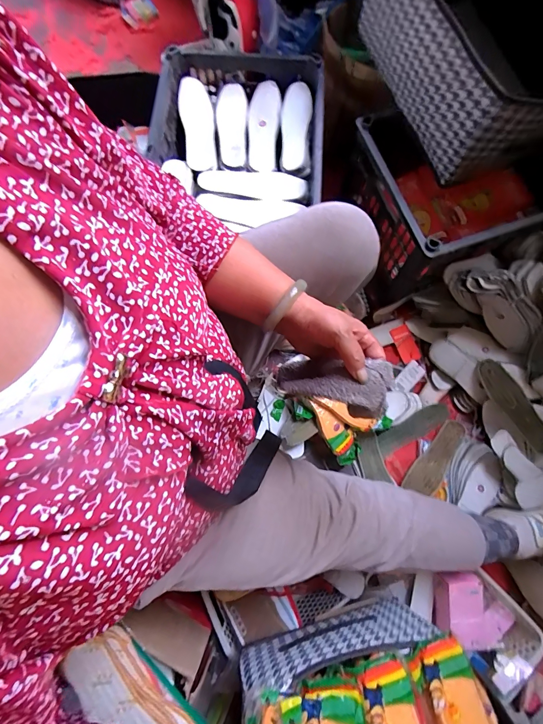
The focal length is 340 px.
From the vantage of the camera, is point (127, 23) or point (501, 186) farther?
point (127, 23)

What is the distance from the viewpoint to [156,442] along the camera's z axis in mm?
230

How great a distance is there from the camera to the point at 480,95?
0.514m

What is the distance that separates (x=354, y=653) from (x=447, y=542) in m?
0.221

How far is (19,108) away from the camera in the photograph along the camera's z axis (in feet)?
0.621

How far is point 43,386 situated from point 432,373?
0.825m

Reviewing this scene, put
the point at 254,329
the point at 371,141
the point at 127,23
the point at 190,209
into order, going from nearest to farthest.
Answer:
the point at 190,209
the point at 254,329
the point at 371,141
the point at 127,23

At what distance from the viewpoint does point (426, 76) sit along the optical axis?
23.20 inches

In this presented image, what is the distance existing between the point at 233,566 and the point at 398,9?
951mm

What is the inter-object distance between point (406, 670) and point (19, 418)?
51.7 cm

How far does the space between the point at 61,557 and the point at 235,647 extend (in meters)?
0.618

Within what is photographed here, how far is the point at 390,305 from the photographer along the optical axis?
2.805 ft

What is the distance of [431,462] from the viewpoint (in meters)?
0.775

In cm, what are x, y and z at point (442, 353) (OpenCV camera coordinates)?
(40.8, -1.9, 81.4)

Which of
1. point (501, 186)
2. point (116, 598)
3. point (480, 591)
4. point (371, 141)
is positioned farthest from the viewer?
point (501, 186)

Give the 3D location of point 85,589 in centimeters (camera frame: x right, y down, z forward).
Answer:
(-10.7, 13.0, 19.5)

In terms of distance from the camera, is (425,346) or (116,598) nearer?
(116,598)

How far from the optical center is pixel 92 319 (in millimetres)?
191

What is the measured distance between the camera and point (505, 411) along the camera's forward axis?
754 millimetres

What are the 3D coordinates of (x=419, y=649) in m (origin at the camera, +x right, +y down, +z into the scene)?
(0.187, 0.364, 0.432)

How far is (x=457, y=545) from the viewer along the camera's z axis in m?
0.545

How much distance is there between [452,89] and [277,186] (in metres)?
0.340
